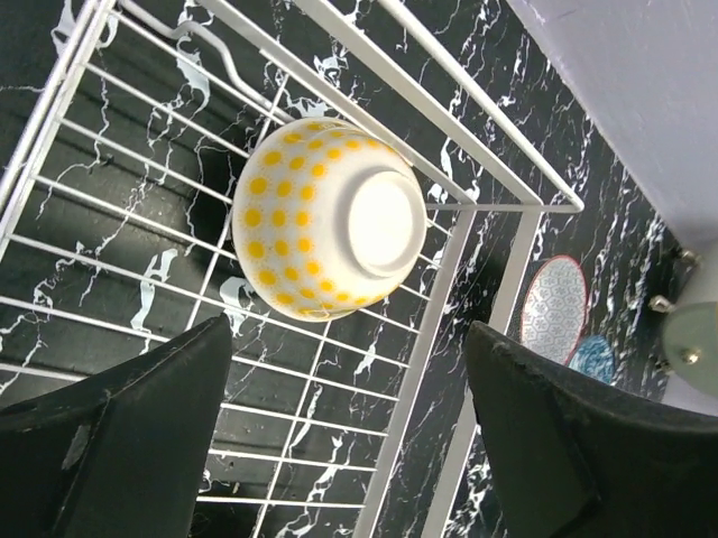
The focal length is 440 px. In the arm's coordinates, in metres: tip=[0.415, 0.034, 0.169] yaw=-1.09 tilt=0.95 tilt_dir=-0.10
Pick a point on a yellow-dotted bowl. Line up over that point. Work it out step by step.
Yellow-dotted bowl: at (330, 215)
Where the gripper would land: (197, 277)
Error right in the picture ≈ 0.033 m
Error up in the picture ≈ 0.037 m
Picture right, in the arm's axes = (cos(yaw), sin(yaw)) = (cos(-1.09), sin(-1.09)) = (0.462, -0.887)
Picture up, in the arm's axes = (-sin(yaw), cos(yaw)) = (0.887, 0.462)
Move = error right × picture right + error up × picture up = 0.033 × (0.462, -0.887) + 0.037 × (0.887, 0.462) = (0.048, -0.012) m
Goal = tip + move = (0.415, 0.034) + (0.048, -0.012) = (0.463, 0.022) m
Length of the move = √(0.048² + (-0.012)²) = 0.049 m
Lined up already (within 0.02 m)? 0.049 ≥ 0.02, so no
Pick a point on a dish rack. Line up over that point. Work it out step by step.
Dish rack: at (98, 19)
Where the gripper would land: (197, 277)
Error right in the picture ≈ -0.054 m
Error up in the picture ≈ 0.119 m
Picture right, in the arm's axes = (cos(yaw), sin(yaw)) = (cos(-1.09), sin(-1.09)) = (0.462, -0.887)
Picture up, in the arm's axes = (-sin(yaw), cos(yaw)) = (0.887, 0.462)
Move = error right × picture right + error up × picture up = -0.054 × (0.462, -0.887) + 0.119 × (0.887, 0.462) = (0.081, 0.103) m
Goal = tip + move = (0.415, 0.034) + (0.081, 0.103) = (0.496, 0.137) m
Length of the move = √(0.081² + 0.103²) = 0.131 m
Lined up already (within 0.02 m)? 0.131 ≥ 0.02, so no
